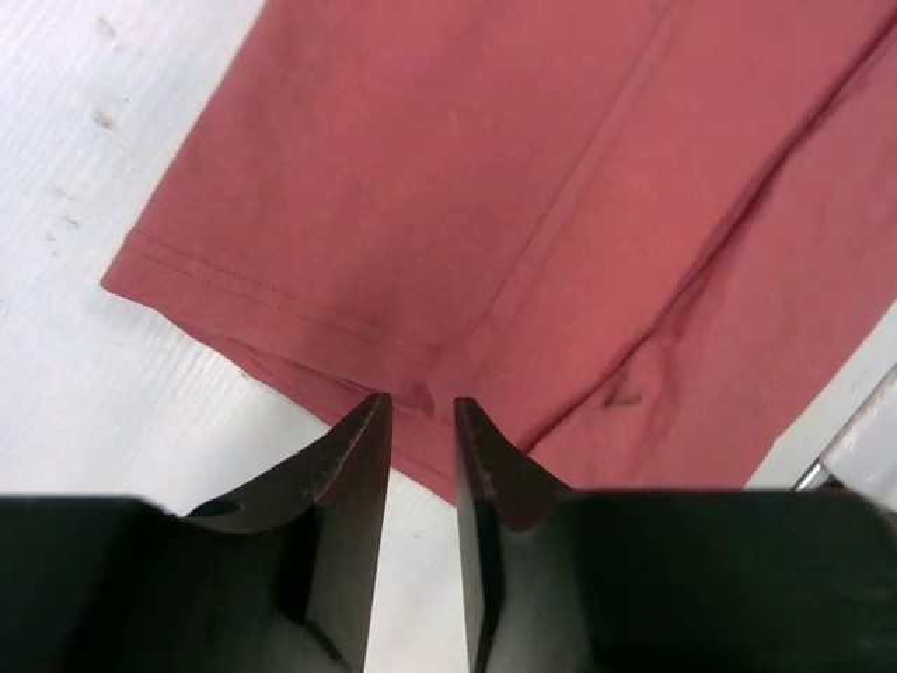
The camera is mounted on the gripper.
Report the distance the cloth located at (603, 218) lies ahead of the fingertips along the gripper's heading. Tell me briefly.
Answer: Looks like 98mm.
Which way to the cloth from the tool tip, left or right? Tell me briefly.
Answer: Right.
